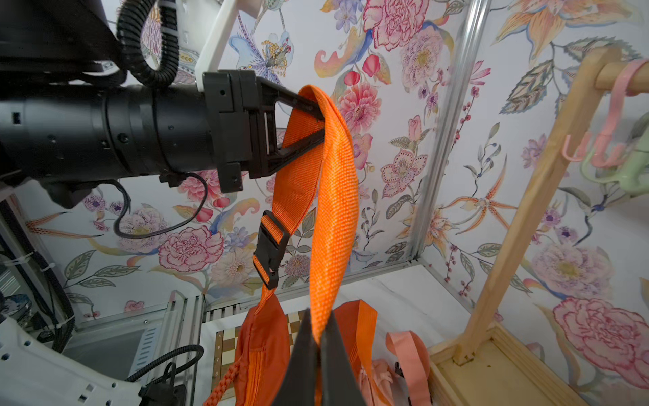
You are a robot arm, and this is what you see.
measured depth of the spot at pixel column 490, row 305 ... 43 cm.
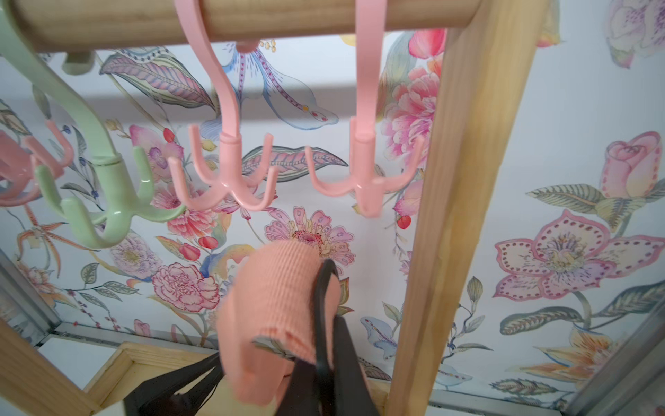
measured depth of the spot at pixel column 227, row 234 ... 40 cm.
